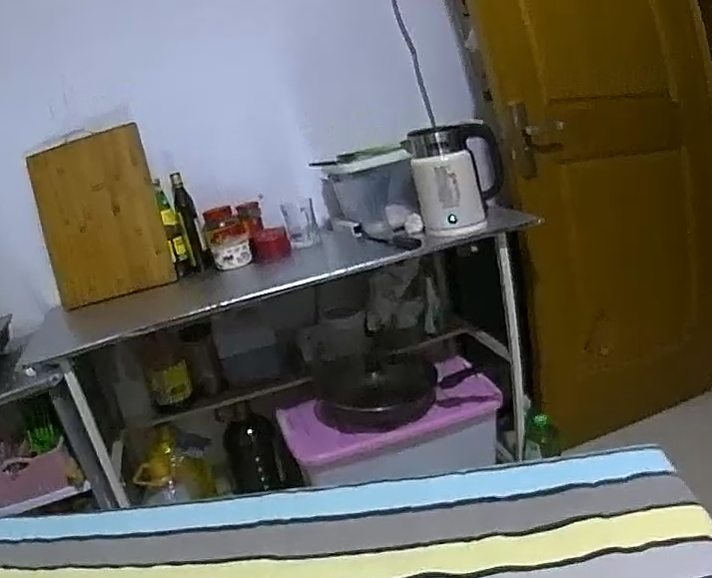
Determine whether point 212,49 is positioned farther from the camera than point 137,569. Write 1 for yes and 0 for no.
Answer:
1
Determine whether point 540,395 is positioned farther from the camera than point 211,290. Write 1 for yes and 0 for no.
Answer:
1
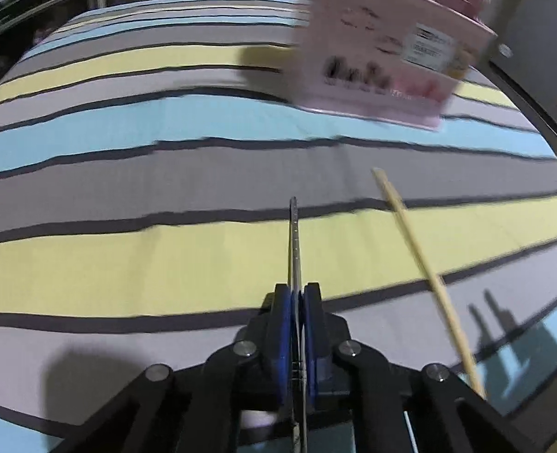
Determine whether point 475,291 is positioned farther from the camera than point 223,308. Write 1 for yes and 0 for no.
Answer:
1
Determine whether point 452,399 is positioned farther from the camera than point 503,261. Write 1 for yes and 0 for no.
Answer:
0
